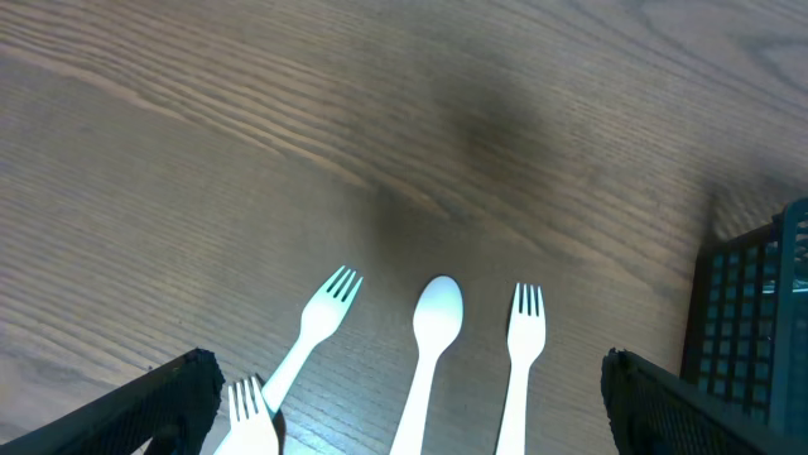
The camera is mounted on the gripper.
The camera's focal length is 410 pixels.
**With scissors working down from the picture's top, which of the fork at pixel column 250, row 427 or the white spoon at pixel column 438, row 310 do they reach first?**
the white spoon

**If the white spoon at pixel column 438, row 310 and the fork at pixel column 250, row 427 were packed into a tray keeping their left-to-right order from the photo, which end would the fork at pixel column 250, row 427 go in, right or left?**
left

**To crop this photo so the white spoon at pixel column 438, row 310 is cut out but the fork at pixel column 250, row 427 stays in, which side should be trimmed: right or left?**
right

